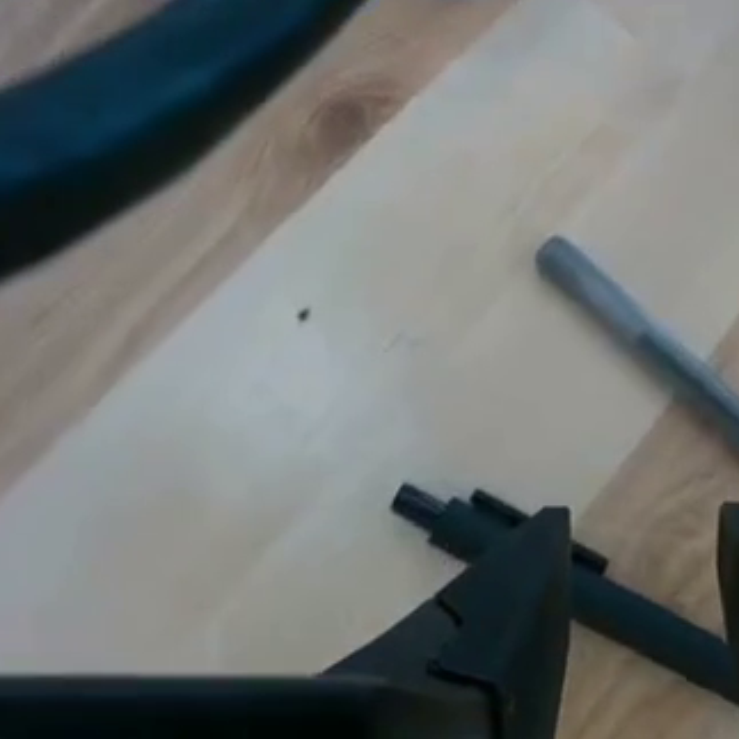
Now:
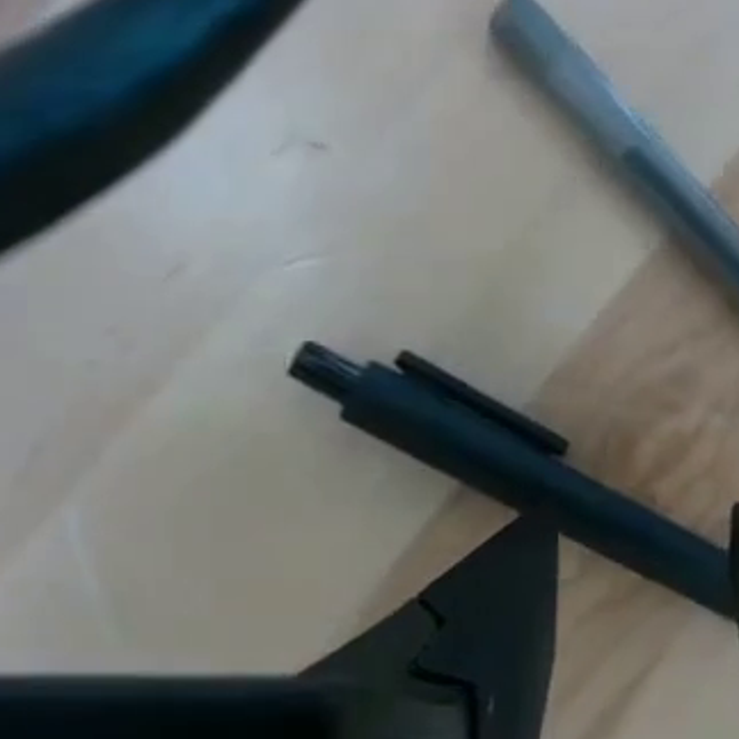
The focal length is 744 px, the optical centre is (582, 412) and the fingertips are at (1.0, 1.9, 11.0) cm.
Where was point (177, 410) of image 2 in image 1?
[302, 542]
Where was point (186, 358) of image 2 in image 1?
[312, 500]
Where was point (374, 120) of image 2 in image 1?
[451, 325]
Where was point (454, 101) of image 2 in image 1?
[510, 311]
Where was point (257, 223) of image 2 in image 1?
[366, 399]
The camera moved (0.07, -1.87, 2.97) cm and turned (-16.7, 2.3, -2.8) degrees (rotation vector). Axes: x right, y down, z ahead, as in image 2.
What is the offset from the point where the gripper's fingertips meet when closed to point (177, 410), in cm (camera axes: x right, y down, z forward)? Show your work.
Same point in image 1: (302, 542)
Lens distortion: small
Without the rotation = (302, 542) rotated by (16.7, -2.3, 2.8) degrees = (268, 309)
Parallax in y = 309 - 410 = -101 px
Pixels from centre = 309 - 412 = -103 px
Depth = (focal length · move down - pixels from centre · move ahead) / parallax = (744 · (-1.87) - (-103) · 2.97) / (-101) = (-1391.28 - (-305.91)) / (-101) = -1085.37 / (-101) = 10.7 cm
Right of the camera = (x - centre x) · depth / focal length = (177 - 582) · 10.7 / 744 = -5.8 cm
Down from the camera = (y - centre y) · depth / focal length = (410 - 412) · 10.7 / 744 = 0.0 cm
Offset = (right, down, depth) - fingertips = (-5.8, 0.0, 10.7) - (1.0, 1.9, 11.0) = (-6.8, -1.9, -0.3) cm
Would closing now pinch that exact spot? no
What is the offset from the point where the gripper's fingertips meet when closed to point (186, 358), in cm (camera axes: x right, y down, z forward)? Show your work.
Same point in image 1: (312, 500)
Lens distortion: small
Without the rotation = (312, 500) rotated by (16.7, -2.3, 2.8) degrees = (276, 267)
Parallax in y = 267 - 358 = -91 px
Pixels from centre = 267 - 412 = -145 px
Depth = (focal length · move down - pixels from centre · move ahead) / parallax = (744 · (-1.87) - (-145) · 2.97) / (-91) = (-1391.28 - (-430.65)) / (-91) = -960.63 / (-91) = 10.6 cm
Right of the camera = (x - centre x) · depth / focal length = (186 - 582) · 10.6 / 744 = -5.6 cm
Down from the camera = (y - centre y) · depth / focal length = (358 - 412) · 10.6 / 744 = -0.8 cm
Offset = (right, down, depth) - fingertips = (-5.6, -0.8, 10.6) - (1.0, 1.9, 11.0) = (-6.6, -2.7, -0.4) cm
Would closing now pinch that exact spot? no
